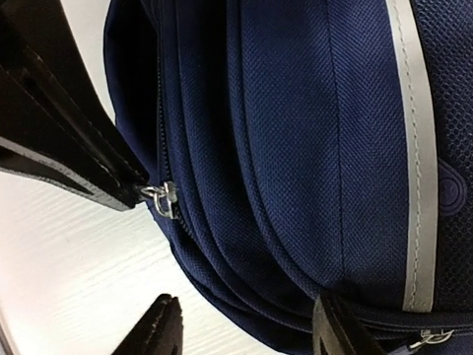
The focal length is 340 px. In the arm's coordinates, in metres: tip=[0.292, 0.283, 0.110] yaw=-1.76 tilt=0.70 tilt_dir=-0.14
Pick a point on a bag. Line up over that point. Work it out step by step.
Bag: at (317, 77)
Spot straight below the gripper: (259, 293)
Error right in the picture ~ 0.019 m
Error up in the picture ~ 0.069 m
Picture right, in the arm's axes = (cos(yaw), sin(yaw)) = (cos(-1.76), sin(-1.76)) = (-0.188, -0.982)
Picture up, in the arm's axes = (-sin(yaw), cos(yaw)) = (0.982, -0.188)
Move = error right * picture right + error up * picture up = 0.019 * (-0.188, -0.982) + 0.069 * (0.982, -0.188) = (0.064, -0.032) m
Target = tip + move = (0.292, 0.283) + (0.064, -0.032) = (0.356, 0.251) m
Distance to move = sqrt(0.064**2 + (-0.032)**2) = 0.072 m
Lined up already (within 0.02 m)? 0.072 >= 0.02, so no
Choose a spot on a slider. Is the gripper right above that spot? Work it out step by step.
Slider: at (162, 198)
Spot straight below the gripper: (259, 293)
Error right in the picture ~ -0.035 m
Error up in the picture ~ 0.034 m
Picture right, in the arm's axes = (cos(yaw), sin(yaw)) = (cos(-1.76), sin(-1.76)) = (-0.188, -0.982)
Picture up, in the arm's axes = (-sin(yaw), cos(yaw)) = (0.982, -0.188)
Move = error right * picture right + error up * picture up = -0.035 * (-0.188, -0.982) + 0.034 * (0.982, -0.188) = (0.040, 0.028) m
Target = tip + move = (0.292, 0.283) + (0.040, 0.028) = (0.332, 0.311) m
Distance to move = sqrt(0.040**2 + 0.028**2) = 0.049 m
Lined up (within 0.02 m)? 0.049 >= 0.02, so no
